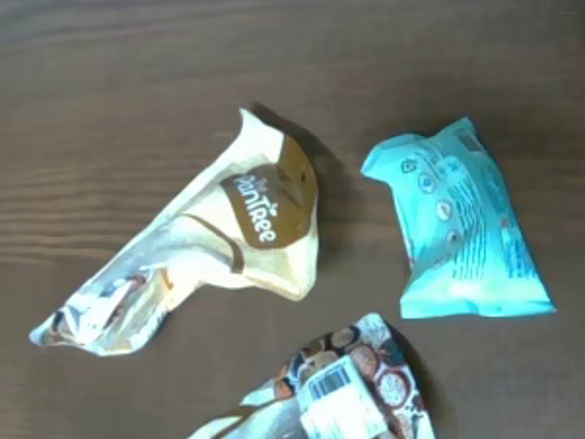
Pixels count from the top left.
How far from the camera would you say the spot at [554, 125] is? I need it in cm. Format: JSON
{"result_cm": 39.2}

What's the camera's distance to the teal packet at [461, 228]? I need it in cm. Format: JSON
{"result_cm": 35.6}

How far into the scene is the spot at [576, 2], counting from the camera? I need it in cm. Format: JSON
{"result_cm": 41.1}

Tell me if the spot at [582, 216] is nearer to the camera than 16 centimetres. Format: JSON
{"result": false}

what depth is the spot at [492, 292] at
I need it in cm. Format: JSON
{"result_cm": 34.7}

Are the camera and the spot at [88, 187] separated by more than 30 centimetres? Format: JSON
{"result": true}

